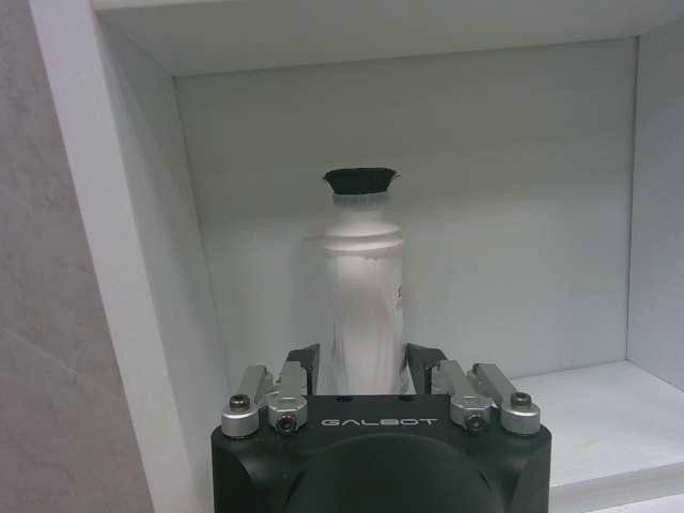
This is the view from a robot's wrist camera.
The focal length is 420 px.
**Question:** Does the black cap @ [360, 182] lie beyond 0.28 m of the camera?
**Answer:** No.

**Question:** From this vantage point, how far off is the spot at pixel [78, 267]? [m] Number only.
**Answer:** 0.232

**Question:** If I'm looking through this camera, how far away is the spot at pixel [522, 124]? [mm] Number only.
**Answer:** 241

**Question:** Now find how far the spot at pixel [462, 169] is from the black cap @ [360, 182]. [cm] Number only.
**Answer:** 8.6

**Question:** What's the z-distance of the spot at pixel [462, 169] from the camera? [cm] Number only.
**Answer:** 24.1

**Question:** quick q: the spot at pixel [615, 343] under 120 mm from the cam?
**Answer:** No.

